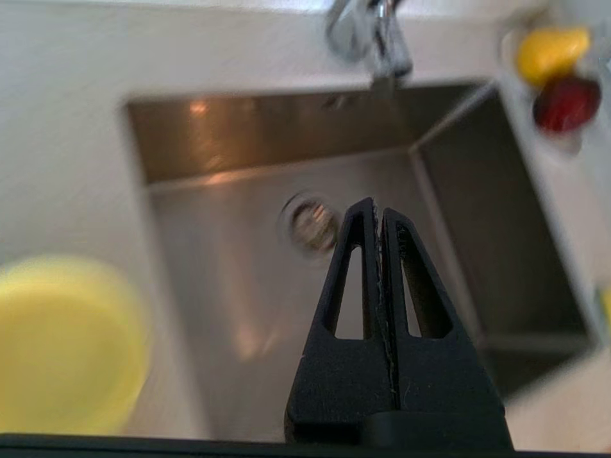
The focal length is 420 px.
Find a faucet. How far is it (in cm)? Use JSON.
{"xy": [363, 32], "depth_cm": 41.8}
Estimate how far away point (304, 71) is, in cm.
43.1
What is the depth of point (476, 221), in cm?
65.8
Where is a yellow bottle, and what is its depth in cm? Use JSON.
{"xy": [554, 48], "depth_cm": 55.9}
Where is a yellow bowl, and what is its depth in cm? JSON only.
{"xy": [35, 344], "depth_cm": 25.6}
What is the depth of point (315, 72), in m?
0.437
